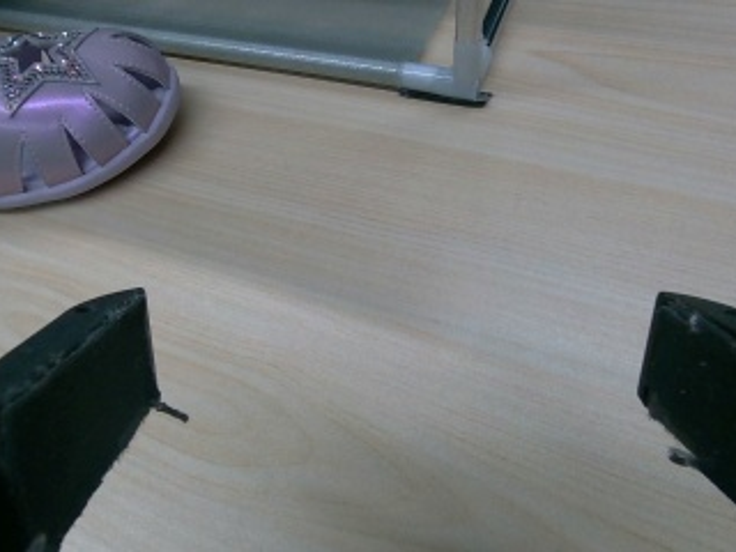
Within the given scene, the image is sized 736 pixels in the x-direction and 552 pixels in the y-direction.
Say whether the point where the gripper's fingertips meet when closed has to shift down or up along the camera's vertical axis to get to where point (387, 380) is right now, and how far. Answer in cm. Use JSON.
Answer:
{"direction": "down", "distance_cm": 2.6}

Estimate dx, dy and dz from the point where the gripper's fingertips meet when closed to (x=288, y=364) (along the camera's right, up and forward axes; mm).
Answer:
(-31, -22, 48)

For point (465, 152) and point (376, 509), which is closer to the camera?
point (376, 509)

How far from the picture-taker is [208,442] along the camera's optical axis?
0.489 feet

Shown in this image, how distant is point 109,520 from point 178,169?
5.40 inches

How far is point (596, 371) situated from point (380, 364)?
0.211 ft

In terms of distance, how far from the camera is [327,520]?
13.5cm

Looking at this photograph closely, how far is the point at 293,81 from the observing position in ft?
0.772

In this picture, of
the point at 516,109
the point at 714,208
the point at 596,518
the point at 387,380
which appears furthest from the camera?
the point at 516,109

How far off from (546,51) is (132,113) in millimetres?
183

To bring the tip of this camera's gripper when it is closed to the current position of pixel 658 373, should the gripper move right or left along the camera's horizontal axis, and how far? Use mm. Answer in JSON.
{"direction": "right", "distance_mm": 43}

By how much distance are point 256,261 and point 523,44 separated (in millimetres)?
161

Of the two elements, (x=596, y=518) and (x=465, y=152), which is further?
(x=465, y=152)

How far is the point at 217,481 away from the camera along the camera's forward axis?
14.3 centimetres

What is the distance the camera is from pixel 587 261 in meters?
0.170

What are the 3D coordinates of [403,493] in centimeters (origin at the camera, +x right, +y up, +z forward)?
(1.0, -6.0, 13.7)

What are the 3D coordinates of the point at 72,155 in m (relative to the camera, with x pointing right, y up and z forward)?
(-0.117, 0.048, 0.193)

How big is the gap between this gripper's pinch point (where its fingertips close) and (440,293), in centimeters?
5.9

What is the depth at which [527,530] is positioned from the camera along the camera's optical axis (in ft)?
0.426

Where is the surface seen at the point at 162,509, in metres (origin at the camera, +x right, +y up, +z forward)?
(-0.059, -0.067, 0.140)

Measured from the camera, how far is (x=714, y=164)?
18.7cm

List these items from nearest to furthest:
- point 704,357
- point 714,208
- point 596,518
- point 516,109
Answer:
point 704,357
point 596,518
point 714,208
point 516,109

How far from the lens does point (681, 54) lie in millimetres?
220

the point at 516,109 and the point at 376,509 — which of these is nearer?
the point at 376,509

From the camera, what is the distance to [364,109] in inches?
8.70

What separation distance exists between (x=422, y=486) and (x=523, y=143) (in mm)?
136

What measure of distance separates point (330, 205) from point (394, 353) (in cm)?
6.6
